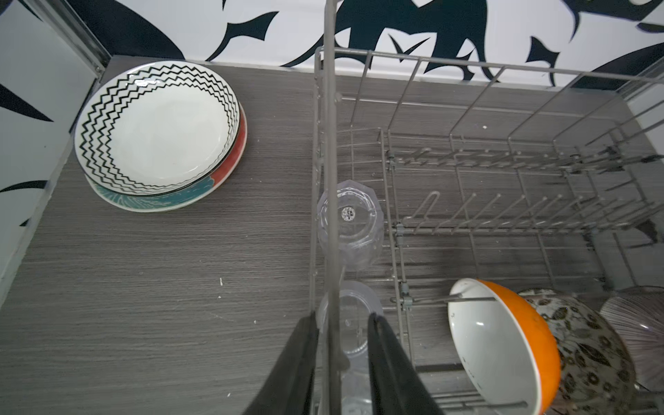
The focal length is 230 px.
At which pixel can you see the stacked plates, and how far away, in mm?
(158, 126), 360 mm

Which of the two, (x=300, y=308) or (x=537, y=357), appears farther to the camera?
(x=300, y=308)

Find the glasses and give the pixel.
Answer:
[350, 222]

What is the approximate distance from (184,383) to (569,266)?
22.28 inches

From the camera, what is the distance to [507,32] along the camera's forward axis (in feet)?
1.493

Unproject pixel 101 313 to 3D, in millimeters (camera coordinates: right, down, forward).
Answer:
(-291, 130, 284)

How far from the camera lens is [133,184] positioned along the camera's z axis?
0.307 metres

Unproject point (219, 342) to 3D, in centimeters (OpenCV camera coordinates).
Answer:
(-14.7, 16.5, 28.6)

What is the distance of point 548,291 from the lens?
29.4 centimetres

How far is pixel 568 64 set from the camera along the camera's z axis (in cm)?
52.7

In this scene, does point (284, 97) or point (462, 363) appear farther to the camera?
point (284, 97)

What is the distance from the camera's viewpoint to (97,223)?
32.2 centimetres

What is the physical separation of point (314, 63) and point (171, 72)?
9.92 inches

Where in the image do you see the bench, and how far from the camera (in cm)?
(144, 305), 29.2 cm

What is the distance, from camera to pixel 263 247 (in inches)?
13.13

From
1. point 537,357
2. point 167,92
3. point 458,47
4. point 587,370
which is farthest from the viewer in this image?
point 458,47

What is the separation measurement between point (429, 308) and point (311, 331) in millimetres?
290

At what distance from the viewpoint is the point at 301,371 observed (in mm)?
71

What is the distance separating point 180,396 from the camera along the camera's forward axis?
0.263 metres

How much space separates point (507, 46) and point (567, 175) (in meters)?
0.271
